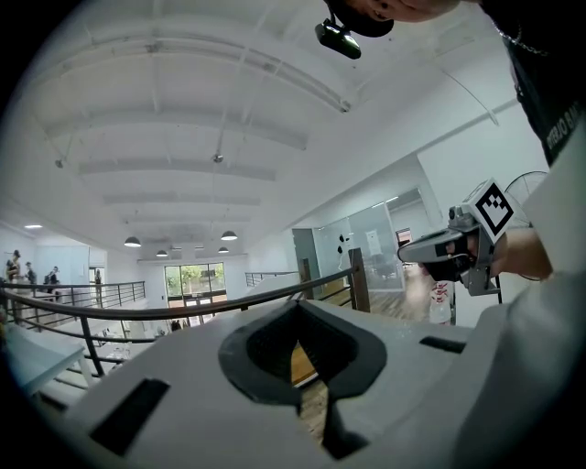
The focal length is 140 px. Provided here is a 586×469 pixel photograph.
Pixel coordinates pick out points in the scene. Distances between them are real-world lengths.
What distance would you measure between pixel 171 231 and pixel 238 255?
12.359ft

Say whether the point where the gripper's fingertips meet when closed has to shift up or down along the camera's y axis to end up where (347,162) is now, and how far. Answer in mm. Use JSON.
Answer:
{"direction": "up", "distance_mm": 1210}

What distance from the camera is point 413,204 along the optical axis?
5364 millimetres

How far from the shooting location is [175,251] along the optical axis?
5.792 m

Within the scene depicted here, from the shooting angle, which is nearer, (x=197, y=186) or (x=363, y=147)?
(x=363, y=147)

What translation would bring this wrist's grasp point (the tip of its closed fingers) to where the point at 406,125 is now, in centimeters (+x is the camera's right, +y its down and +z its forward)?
(139.4, -142.0, 108.5)

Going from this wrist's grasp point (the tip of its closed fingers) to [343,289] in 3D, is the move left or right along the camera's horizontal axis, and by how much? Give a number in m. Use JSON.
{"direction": "right", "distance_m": 0.652}

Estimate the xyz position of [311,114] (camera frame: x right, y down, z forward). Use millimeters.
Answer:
(312, -2255, 2139)

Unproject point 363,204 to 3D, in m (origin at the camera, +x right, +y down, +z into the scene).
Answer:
(1.961, -0.803, 3.678)

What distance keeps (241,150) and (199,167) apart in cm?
123.3

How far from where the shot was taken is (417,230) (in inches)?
209.96

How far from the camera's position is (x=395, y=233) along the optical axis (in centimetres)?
327.0

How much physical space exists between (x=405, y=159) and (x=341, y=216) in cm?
322.2

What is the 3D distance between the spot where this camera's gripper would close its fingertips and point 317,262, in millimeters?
5125

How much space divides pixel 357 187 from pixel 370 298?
2.947 meters

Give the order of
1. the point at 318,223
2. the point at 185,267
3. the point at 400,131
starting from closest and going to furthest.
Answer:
the point at 400,131, the point at 318,223, the point at 185,267

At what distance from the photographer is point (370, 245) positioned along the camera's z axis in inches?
150.95

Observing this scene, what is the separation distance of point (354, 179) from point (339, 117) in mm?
1290

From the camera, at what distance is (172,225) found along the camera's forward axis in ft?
17.220

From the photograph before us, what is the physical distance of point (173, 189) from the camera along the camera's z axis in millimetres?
3441

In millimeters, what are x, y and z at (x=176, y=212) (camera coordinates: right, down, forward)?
(-4786, -798, 4531)

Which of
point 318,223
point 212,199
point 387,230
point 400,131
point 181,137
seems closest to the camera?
point 400,131

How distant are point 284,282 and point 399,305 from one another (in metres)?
2.546

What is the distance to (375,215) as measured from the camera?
3.671m

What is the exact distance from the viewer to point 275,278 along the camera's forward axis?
112.69 inches

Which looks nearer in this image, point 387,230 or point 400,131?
point 400,131

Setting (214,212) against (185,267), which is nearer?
(214,212)
